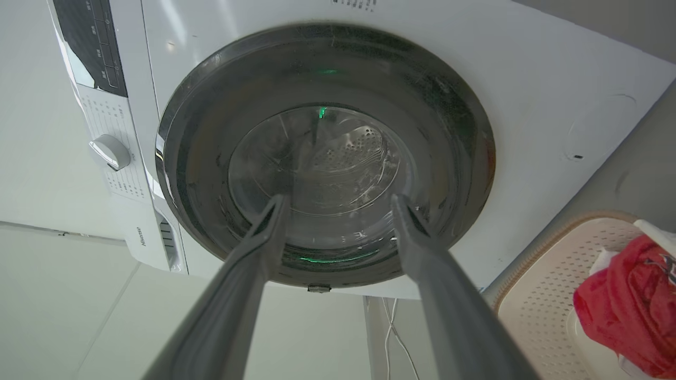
Measured from the camera, the farther of the basket seen at <544, 275> and the spot at pixel <467, 248> is the spot at pixel <467, 248>.
The spot at pixel <527, 25> lies at roughly 0.306 m from the camera.
The range from the camera to the spot at pixel <525, 125> is 0.381 m.
The estimated depth of the spot at pixel <399, 21> from the camera is 0.298 m.
Of the spot at pixel <363, 77> and the spot at pixel <143, 125>, the one in front from the camera's view is the spot at pixel <363, 77>.
